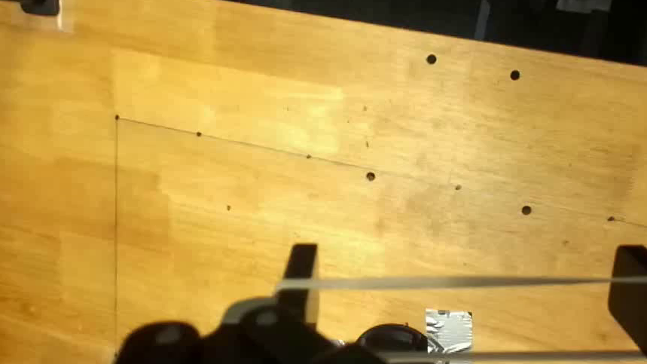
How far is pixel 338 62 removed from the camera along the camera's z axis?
1.823 ft

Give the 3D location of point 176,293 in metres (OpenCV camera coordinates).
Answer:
(-0.177, 0.136, 0.685)

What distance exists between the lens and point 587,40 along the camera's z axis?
1.235m

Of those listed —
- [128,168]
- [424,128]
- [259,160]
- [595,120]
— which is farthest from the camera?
[128,168]

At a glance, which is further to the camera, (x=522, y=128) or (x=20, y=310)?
(x=20, y=310)

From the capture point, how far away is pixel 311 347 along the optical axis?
0.104m

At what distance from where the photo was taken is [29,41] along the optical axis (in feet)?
2.179

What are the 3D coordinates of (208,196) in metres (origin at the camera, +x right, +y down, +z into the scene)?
(-0.130, 0.016, 0.639)

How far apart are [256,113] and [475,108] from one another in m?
0.229

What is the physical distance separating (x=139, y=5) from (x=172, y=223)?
244mm

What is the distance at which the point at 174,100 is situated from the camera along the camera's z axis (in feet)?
2.045

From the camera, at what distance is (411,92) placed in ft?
1.769

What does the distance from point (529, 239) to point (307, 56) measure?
0.948ft

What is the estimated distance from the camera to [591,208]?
51.2cm

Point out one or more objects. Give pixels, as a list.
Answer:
- pale rubber band [459, 283]

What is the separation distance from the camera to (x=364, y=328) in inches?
24.36

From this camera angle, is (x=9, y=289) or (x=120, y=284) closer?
(x=120, y=284)

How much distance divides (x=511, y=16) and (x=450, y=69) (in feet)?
2.853
